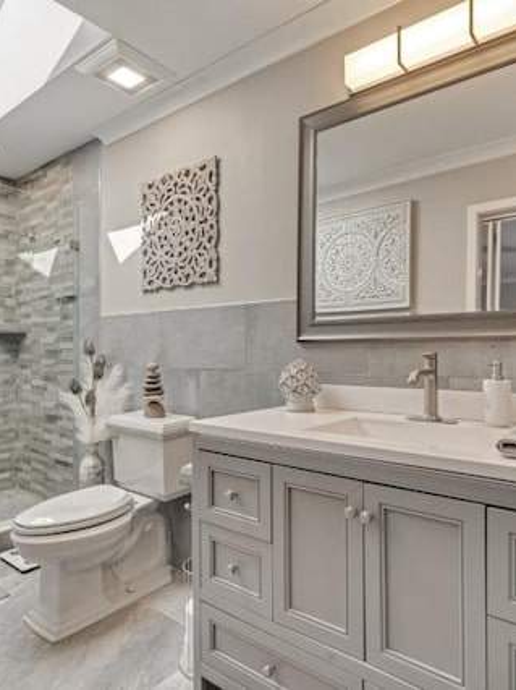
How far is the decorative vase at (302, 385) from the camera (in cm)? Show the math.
Edge pixels: (299, 358), (299, 412)
True size ≈ 19.8 cm
Size in the image = 412 − 358 = 54 px
Focal length ≈ 450 px
Depth = focal length × true size / size in the image = 450 × 19.8 / 54 = 165.0 cm
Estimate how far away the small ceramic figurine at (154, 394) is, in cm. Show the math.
Edge pixels: (153, 363), (154, 418)
True size ≈ 27.5 cm
Size in the image = √((154 − 153)² + (418 − 363)²) = 55 px
Depth = focal length × true size / size in the image = 450 × 27.5 / 55 = 225.0 cm
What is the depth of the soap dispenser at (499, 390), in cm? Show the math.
Edge pixels: (496, 360), (498, 427)
True size ≈ 19.5 cm
Size in the image = √((498 − 496)² + (427 − 360)²) = 67 px
Depth = focal length × true size / size in the image = 450 × 19.5 / 67 = 131.0 cm
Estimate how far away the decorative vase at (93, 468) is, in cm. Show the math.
Edge pixels: (90, 444), (92, 485)
True size ≈ 22.2 cm
Size in the image = √((92 − 90)² + (485 − 444)²) = 41 px
Depth = focal length × true size / size in the image = 450 × 22.2 / 41 = 243.7 cm
